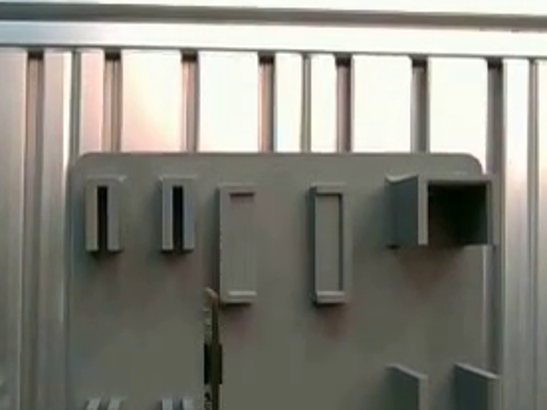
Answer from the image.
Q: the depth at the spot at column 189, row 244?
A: about 371 mm
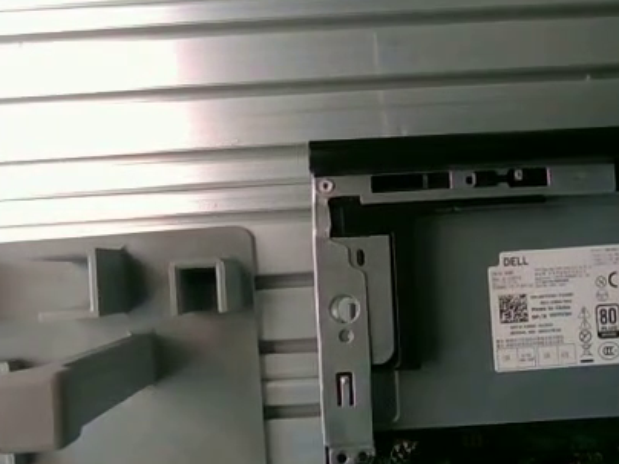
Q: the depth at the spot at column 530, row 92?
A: about 370 mm
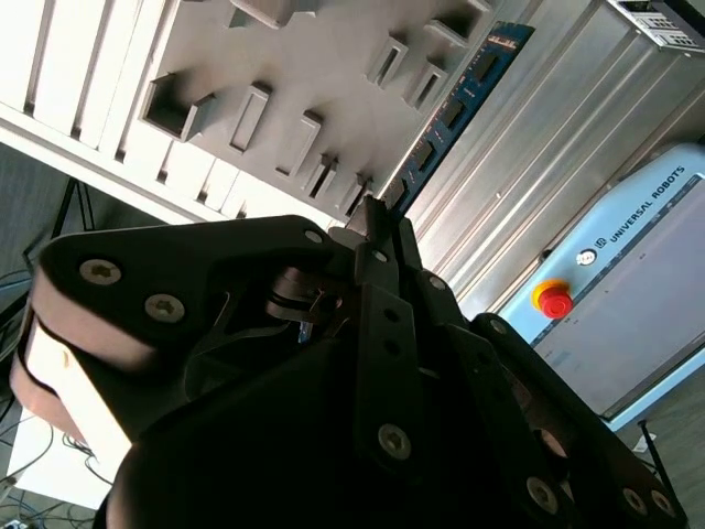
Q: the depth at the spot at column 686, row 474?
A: about 2030 mm
